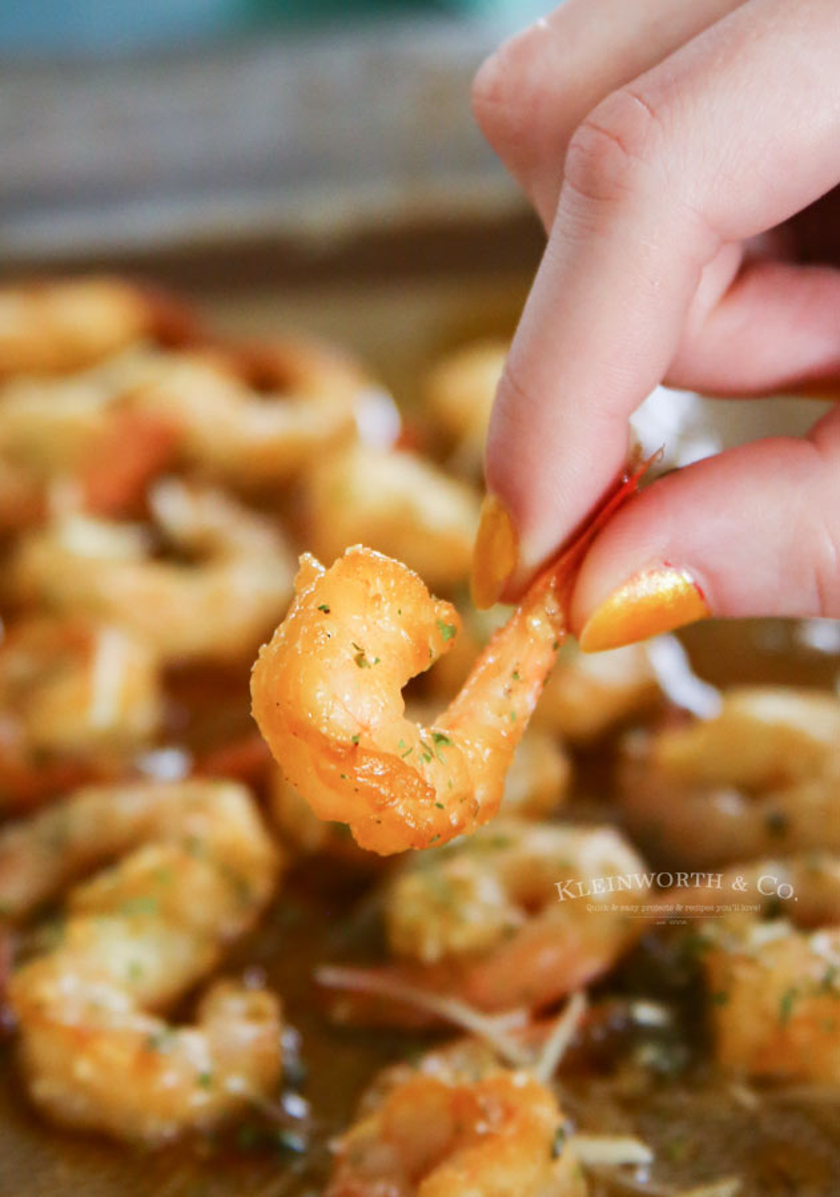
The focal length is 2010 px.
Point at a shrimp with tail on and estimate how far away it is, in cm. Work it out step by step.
Location: (366, 704)
Endpoints: (289, 781), (646, 467)
Apparent size = √((646 − 289)² + (781 − 467)²) = 475 px
Real size ≈ 5.1 cm
Distance from the camera = focal length × real size ÷ apparent size = 2010 × 5.1 ÷ 475 = 21.6 cm
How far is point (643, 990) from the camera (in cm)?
28.3
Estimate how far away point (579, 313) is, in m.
0.222
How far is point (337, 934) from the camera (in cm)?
30.2
